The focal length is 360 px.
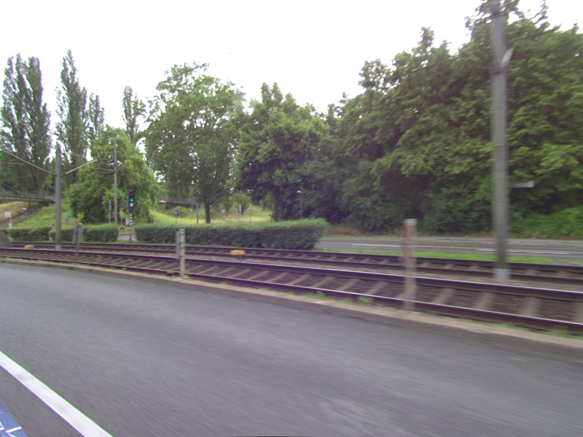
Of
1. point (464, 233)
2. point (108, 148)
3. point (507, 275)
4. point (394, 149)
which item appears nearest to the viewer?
point (507, 275)

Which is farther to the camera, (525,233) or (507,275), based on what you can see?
(525,233)

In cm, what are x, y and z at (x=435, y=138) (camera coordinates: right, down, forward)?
(882, -478, 2283)

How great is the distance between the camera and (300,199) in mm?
45619

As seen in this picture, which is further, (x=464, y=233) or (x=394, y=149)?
(x=394, y=149)

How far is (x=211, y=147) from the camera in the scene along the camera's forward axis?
3185 centimetres

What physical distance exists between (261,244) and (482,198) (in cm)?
1259

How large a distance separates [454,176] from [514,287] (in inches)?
659

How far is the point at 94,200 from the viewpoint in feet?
168

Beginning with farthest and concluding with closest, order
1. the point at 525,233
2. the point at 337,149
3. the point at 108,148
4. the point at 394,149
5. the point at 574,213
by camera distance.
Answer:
the point at 108,148, the point at 337,149, the point at 394,149, the point at 525,233, the point at 574,213

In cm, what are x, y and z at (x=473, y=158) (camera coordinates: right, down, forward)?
(1036, -331, 2127)

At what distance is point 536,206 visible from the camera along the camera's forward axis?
914 inches

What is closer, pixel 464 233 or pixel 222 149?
pixel 464 233

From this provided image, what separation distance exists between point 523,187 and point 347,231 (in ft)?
40.6

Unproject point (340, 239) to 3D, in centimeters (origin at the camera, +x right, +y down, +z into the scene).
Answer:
(324, 136, 2429)

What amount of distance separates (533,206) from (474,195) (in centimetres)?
493

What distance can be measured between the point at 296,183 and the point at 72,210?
4023cm

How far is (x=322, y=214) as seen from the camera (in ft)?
130

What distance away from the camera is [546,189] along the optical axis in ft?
66.5

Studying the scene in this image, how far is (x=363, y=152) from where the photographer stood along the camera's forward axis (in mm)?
30814

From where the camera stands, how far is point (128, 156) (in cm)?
5459

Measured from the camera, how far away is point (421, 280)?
7409 mm

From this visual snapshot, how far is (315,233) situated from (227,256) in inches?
144
